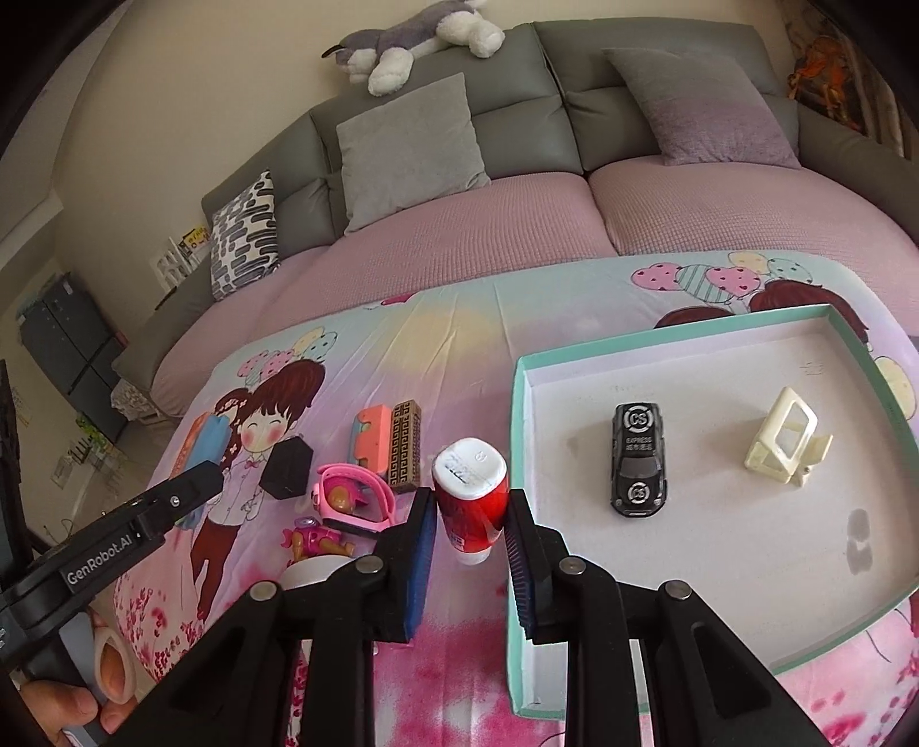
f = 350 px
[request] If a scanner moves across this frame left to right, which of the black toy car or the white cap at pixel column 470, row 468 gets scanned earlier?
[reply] the white cap
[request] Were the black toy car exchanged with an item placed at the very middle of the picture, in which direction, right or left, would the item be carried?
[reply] right
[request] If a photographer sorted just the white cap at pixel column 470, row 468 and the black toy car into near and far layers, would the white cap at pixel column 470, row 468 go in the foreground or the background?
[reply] the foreground
